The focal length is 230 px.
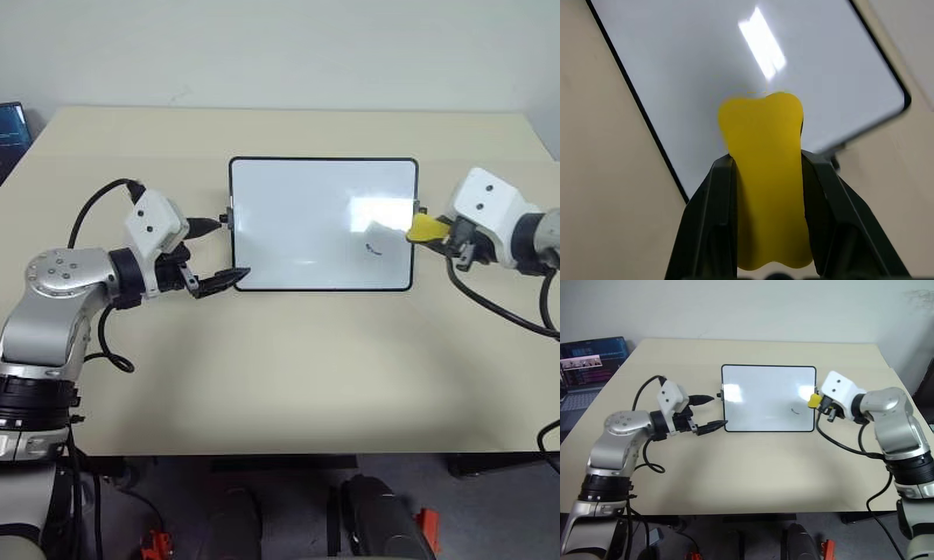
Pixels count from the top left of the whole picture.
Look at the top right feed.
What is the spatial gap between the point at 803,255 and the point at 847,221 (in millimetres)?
27

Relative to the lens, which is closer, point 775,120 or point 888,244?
point 888,244

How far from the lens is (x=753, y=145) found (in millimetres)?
87

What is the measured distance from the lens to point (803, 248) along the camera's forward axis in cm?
7.9

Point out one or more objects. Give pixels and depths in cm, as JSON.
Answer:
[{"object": "yellow eraser", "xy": [767, 169], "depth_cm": 8.4}]

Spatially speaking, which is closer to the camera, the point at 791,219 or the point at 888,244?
the point at 888,244

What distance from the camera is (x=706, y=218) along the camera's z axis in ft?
0.204

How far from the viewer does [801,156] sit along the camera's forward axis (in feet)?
0.295

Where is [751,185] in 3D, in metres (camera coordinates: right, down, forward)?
(0.003, 0.017, 0.083)

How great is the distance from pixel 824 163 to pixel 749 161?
0.086ft

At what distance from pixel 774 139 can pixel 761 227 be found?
32 mm

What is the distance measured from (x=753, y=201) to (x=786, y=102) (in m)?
0.040

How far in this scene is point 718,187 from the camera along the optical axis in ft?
0.229

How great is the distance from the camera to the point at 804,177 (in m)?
0.083

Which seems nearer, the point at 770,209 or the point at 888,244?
the point at 888,244

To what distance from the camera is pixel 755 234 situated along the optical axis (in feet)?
0.264

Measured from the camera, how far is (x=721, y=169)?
78 millimetres

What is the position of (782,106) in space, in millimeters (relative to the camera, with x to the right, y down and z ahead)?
(15, -13, 90)
